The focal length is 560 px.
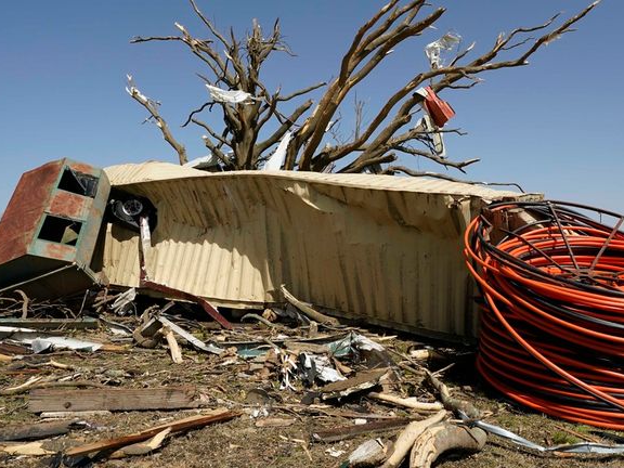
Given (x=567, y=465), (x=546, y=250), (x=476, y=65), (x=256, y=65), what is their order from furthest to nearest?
(x=256, y=65) > (x=476, y=65) > (x=546, y=250) > (x=567, y=465)

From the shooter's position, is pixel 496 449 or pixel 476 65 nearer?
pixel 496 449

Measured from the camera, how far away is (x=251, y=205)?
8742mm

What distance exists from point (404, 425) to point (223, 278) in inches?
200

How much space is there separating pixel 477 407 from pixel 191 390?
2.60 metres

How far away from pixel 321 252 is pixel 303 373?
2722 millimetres

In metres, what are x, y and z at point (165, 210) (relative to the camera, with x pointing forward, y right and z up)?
(9.87, -2.54, 0.41)

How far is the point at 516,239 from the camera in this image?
6169mm

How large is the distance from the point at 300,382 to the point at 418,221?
270 cm

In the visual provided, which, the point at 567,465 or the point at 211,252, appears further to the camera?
the point at 211,252

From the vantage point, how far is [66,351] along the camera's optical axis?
7.18 meters

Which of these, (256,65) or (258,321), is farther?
(256,65)

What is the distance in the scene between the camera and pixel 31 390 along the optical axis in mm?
5157

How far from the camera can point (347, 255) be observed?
7.85 meters

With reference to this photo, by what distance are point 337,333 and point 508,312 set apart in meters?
2.84

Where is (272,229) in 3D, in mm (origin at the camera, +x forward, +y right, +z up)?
(8608, -600, 75)

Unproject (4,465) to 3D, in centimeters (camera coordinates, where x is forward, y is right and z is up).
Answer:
(383, -202, -153)

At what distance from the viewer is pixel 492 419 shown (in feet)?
15.2

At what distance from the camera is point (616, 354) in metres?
4.45

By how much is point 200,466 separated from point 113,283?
654 cm

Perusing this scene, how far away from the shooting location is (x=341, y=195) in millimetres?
7615

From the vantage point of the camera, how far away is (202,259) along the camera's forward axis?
9316 mm

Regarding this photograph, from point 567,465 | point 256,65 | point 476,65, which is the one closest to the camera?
point 567,465
